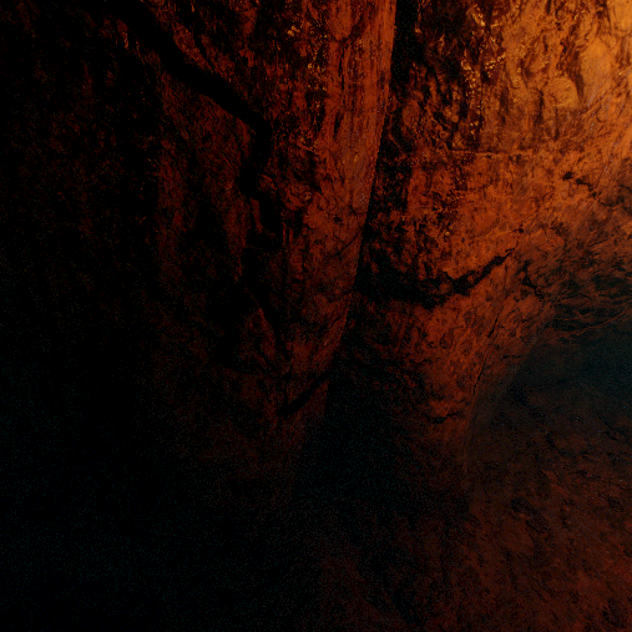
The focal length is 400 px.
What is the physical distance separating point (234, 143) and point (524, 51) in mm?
1796

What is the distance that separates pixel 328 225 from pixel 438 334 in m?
1.26

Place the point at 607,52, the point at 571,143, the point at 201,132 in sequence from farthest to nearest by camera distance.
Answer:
the point at 571,143 → the point at 607,52 → the point at 201,132

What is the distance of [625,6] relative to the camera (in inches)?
93.3

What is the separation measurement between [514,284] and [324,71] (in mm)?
2578

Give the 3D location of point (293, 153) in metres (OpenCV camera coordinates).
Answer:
(-0.11, -0.77, 1.85)

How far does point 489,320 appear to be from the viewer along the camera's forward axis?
3.45m

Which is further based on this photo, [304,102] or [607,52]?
[607,52]

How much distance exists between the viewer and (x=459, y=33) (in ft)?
7.19

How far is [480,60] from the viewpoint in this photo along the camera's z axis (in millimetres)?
2249

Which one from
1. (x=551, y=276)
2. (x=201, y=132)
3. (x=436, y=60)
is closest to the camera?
(x=201, y=132)

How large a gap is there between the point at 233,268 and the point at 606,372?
234 inches

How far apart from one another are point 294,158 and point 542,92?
169 cm

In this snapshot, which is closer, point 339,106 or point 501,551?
point 339,106

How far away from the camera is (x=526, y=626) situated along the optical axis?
2693 mm

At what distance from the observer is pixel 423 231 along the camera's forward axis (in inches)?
99.5

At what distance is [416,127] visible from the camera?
7.53 feet

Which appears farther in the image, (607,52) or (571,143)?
(571,143)

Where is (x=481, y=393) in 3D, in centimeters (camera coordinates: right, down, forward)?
(158, 73, 403)

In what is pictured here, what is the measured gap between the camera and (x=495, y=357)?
3969mm

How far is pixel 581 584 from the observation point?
3050mm

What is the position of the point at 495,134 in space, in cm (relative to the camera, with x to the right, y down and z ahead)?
(107, -111, 246)

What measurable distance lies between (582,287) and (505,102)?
9.03 feet
